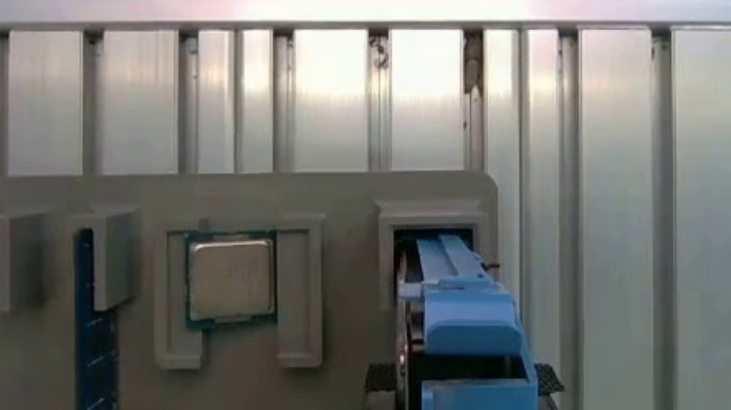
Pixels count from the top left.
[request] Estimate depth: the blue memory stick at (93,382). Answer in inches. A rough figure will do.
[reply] Around 10 inches.
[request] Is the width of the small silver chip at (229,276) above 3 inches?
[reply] no
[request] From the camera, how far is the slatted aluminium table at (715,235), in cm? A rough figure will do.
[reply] The depth is 28 centimeters.
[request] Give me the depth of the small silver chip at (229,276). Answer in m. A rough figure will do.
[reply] It's roughly 0.26 meters from the lens.
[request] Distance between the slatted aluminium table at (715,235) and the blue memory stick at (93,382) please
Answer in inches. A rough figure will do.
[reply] They're about 10 inches apart.
